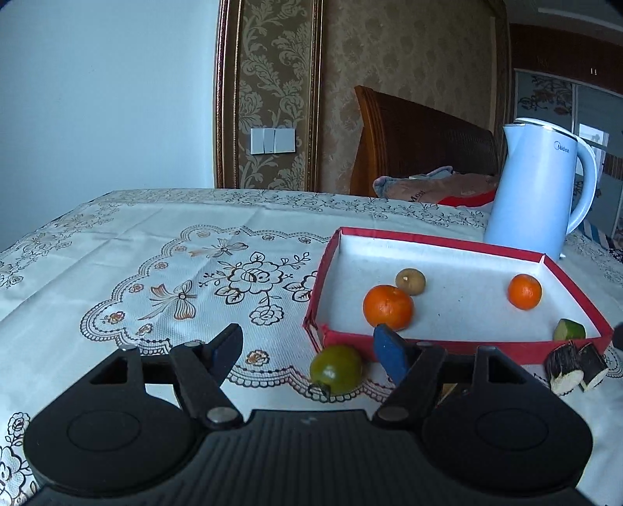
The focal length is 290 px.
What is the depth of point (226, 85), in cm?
77.6
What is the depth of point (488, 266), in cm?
34.5
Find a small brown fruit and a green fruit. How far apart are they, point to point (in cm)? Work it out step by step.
Small brown fruit: pixel (410, 281), depth ~ 28.4 cm
Green fruit: pixel (336, 369), depth ~ 17.5 cm
Gap in the image plane ~ 9.8 cm
Depth gap = 28.4 - 17.5 = 10.9 cm
Total distance = sqrt(gap in the image plane**2 + depth gap**2) = sqrt(9.8**2 + 10.9**2) = 14.7 cm
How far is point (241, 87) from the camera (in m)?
0.81
